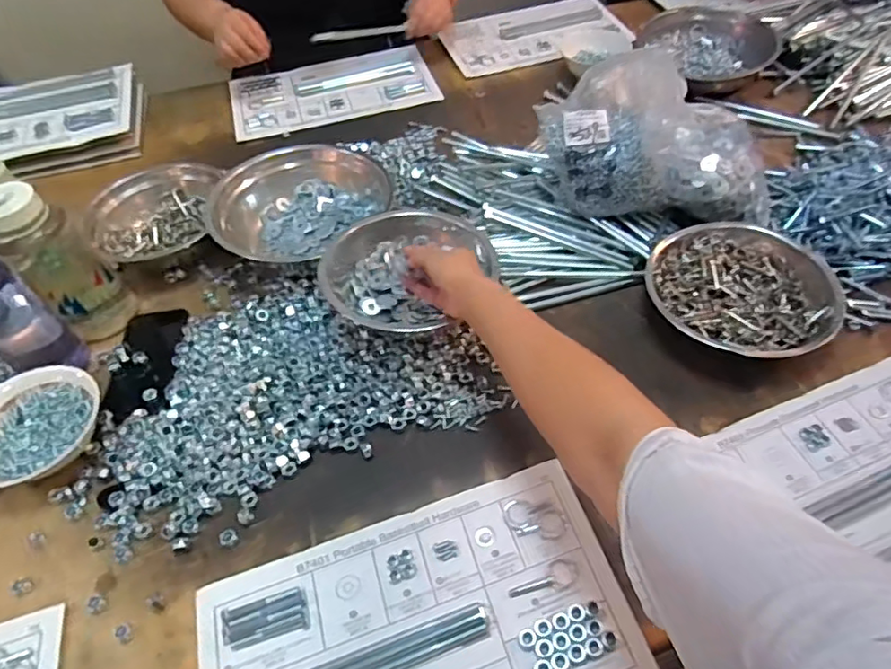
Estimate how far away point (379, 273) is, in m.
0.681
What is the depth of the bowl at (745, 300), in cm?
73.3
